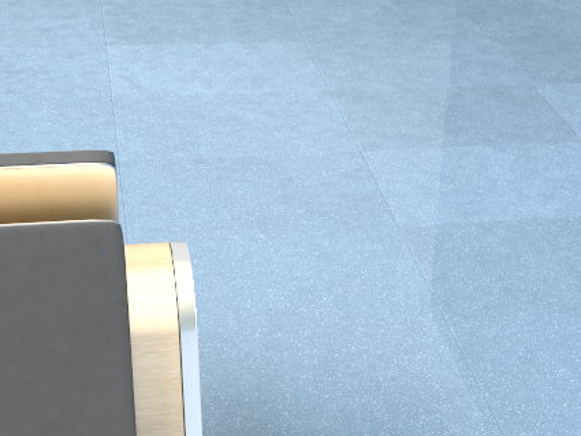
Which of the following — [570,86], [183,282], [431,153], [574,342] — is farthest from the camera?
[570,86]

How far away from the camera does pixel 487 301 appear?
3.01 m

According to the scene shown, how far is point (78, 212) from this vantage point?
1.67m

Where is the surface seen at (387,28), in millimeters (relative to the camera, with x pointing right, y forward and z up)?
(384, 4798, 746)

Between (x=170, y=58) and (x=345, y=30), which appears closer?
(x=170, y=58)

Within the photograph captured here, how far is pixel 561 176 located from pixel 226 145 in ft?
3.39

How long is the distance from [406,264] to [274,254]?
13.7 inches

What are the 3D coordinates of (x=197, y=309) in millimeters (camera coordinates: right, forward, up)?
(-224, 2946, -222)

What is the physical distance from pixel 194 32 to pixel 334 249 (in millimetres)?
1723

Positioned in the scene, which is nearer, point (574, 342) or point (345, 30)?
point (574, 342)

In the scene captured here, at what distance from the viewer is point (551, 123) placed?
158 inches

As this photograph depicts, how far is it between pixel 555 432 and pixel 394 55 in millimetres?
2263

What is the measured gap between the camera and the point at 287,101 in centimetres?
411

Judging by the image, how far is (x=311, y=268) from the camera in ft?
10.3

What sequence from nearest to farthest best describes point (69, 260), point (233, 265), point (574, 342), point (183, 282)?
point (69, 260)
point (183, 282)
point (574, 342)
point (233, 265)

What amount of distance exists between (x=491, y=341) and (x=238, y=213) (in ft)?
2.87

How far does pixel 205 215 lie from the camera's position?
3375 mm

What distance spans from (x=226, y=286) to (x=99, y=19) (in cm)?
204

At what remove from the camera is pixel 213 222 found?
132 inches

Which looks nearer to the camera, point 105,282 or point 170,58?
point 105,282

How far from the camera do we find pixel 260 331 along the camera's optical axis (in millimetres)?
2868

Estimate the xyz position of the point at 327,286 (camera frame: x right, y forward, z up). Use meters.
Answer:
(0.09, 3.06, -0.17)

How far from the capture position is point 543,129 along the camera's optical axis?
397 cm
